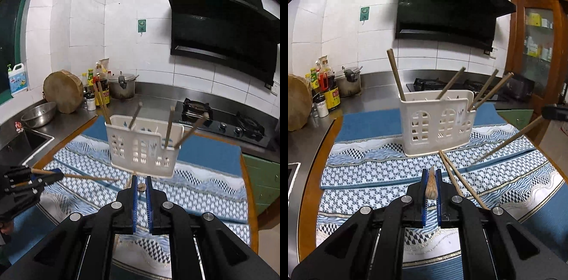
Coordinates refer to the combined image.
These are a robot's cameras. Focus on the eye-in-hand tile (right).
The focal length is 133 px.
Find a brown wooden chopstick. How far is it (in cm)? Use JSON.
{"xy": [431, 185], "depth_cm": 9.6}
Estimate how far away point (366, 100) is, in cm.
68.9
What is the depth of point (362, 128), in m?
0.410
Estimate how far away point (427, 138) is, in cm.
31.1
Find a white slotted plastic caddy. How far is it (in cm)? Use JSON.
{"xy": [437, 127], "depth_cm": 30.0}
